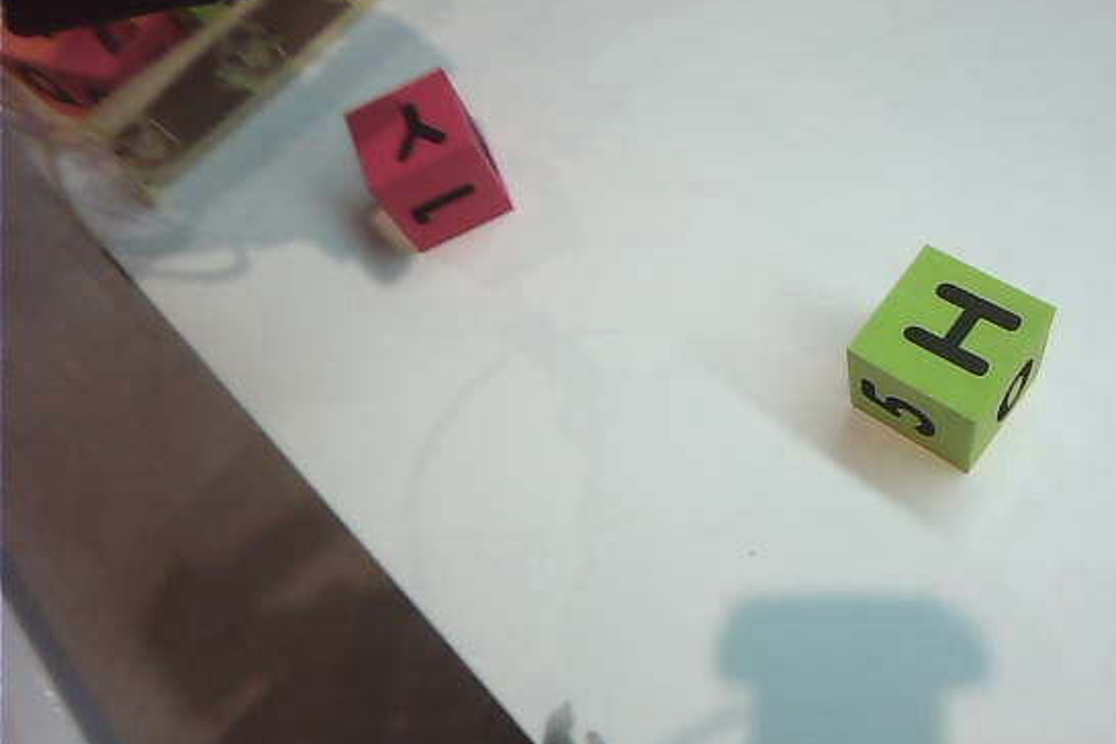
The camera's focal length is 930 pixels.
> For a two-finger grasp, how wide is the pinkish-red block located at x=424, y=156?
5.2 cm.
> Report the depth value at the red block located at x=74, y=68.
48.0 cm.
